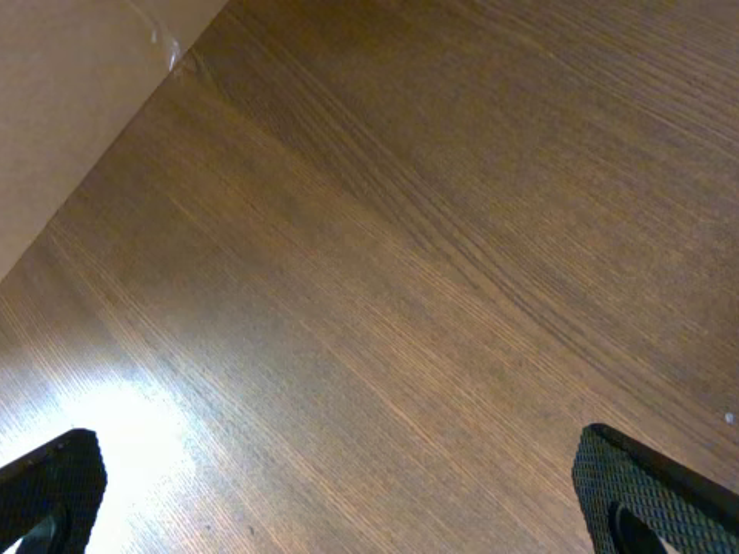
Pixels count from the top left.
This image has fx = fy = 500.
[INFO] measured depth of the spot at pixel (530, 411): 332 mm
[INFO] the spot at pixel (136, 407) observed depth: 399 mm
[INFO] point-to-point distance the spot at pixel (441, 502)–the spot at pixel (339, 391): 101 mm
